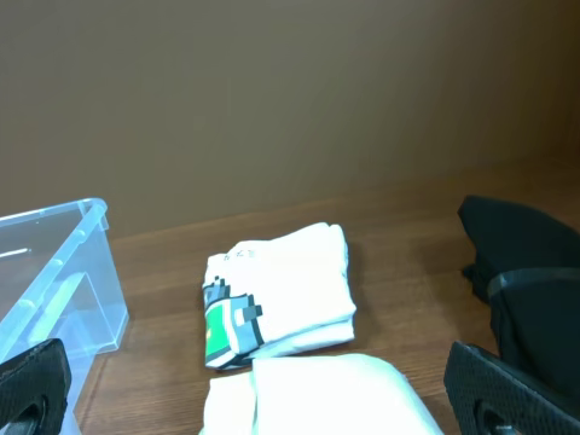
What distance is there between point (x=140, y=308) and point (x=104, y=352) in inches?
The distance is about 2.7 inches.
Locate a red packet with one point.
I can't spot any red packet.
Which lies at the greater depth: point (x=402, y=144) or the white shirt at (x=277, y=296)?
Point (x=402, y=144) is deeper.
